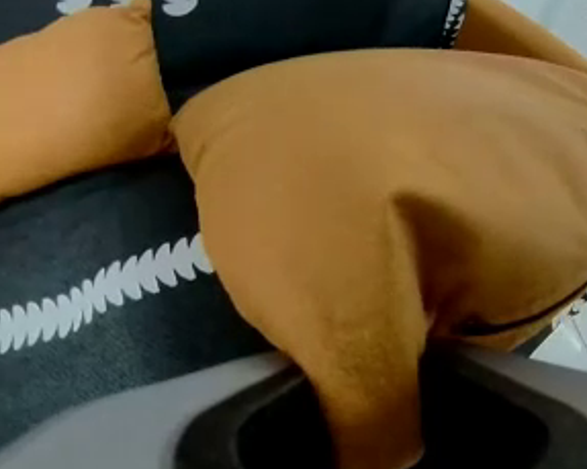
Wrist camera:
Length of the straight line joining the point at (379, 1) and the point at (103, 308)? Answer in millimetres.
Close to 593 millimetres.
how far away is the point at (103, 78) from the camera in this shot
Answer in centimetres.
Around 30.3 centimetres.
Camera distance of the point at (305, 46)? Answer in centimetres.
About 45.5 centimetres.
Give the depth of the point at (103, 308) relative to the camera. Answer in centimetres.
Roughly 28.9 centimetres from the viewpoint.
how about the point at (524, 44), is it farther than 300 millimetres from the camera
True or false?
True
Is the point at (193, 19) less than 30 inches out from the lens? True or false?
True
